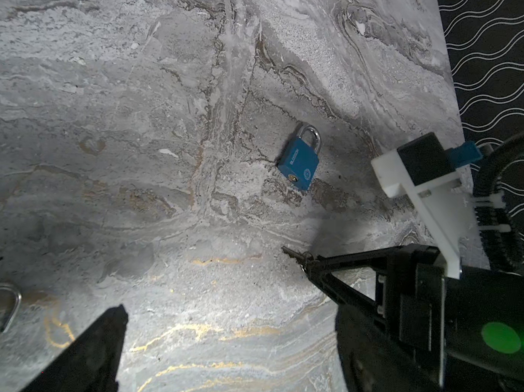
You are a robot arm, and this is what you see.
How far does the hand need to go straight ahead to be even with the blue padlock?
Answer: About 163 mm along the axis.
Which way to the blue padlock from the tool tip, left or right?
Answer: It's right for the blue padlock.
